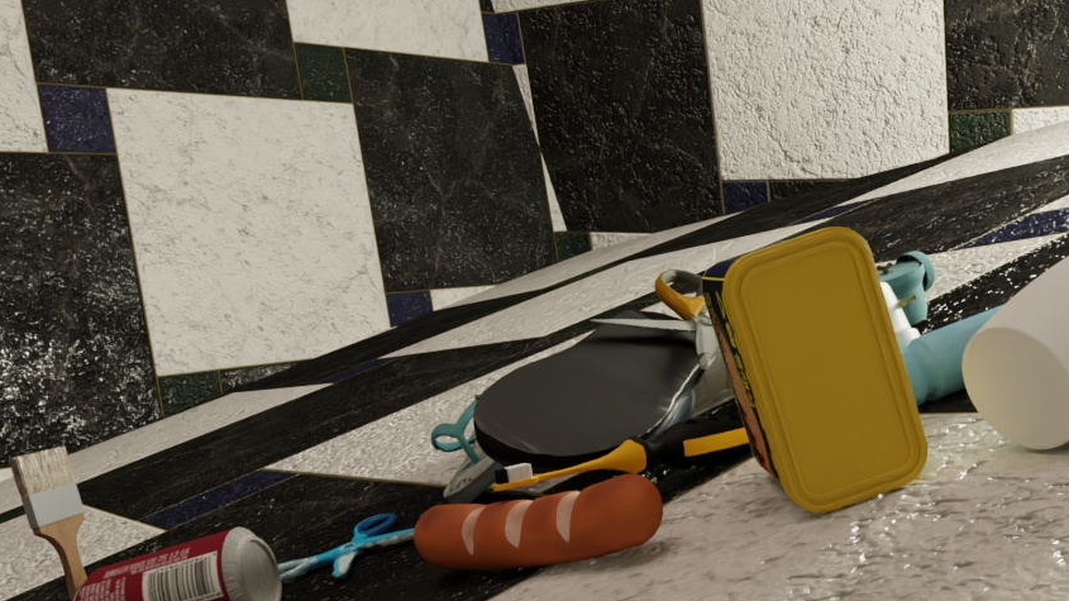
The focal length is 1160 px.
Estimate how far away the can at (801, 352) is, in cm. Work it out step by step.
Opposite edges: (778, 242), (858, 503)
Real size ≈ 14.7 cm
Size in the image = √((858 − 778)² + (503 − 242)²) = 273 px
Distance from the camera = focal length × real size / size in the image = 1160 × 14.7 / 273 = 62.5 cm
